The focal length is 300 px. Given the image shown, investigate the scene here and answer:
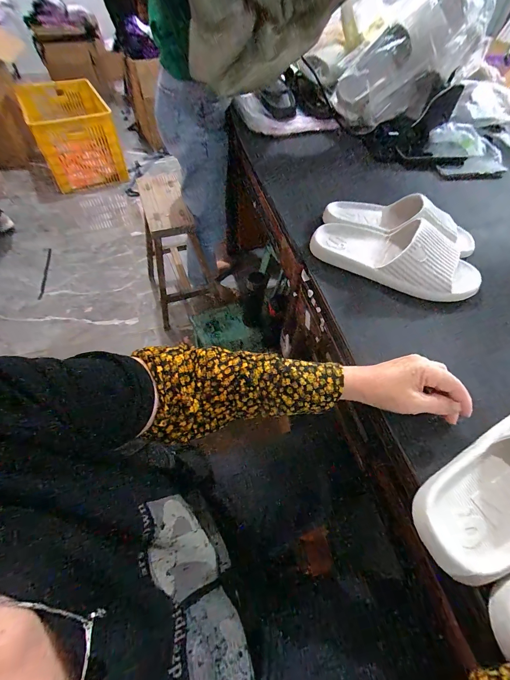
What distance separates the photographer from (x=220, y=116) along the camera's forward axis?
33.33 inches

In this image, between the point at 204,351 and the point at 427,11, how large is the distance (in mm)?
961

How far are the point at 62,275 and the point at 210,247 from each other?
922mm

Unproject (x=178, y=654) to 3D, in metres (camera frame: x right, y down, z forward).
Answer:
(-0.058, 0.238, 0.226)

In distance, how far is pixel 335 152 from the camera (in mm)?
823

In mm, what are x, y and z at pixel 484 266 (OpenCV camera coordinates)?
(410, -131, 532)

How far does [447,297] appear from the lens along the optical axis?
0.461 meters

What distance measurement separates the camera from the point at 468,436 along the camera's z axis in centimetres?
37.1

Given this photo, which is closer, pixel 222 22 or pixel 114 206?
pixel 222 22

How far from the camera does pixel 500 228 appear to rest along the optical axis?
2.015 ft

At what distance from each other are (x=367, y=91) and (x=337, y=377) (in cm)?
84.4

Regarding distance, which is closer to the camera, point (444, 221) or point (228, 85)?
point (444, 221)

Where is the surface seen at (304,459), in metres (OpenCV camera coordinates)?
(0.074, 0.179, 0.447)

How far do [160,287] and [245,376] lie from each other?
4.185ft

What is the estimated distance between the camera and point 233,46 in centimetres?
59.4

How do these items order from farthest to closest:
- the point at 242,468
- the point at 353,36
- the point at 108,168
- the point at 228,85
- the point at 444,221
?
the point at 108,168, the point at 353,36, the point at 228,85, the point at 444,221, the point at 242,468

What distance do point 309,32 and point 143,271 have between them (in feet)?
4.301

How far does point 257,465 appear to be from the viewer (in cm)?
45.3

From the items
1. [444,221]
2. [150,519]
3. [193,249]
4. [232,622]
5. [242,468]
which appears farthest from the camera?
[193,249]

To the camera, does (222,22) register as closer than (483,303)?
No

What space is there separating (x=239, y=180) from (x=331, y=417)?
96.2 centimetres

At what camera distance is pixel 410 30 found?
703mm

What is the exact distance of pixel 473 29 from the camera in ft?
2.326
